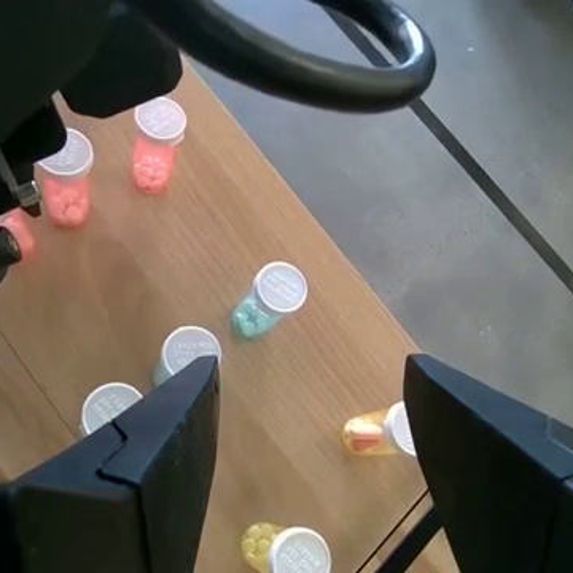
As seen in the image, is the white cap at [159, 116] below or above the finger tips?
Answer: above
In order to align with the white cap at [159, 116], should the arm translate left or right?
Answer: left
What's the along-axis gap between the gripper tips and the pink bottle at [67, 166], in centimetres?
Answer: 15.0 centimetres
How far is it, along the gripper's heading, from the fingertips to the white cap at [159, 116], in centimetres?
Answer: 18.5 centimetres
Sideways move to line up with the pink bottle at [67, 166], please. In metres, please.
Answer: left 0.106 metres
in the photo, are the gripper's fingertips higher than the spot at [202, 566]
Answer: yes
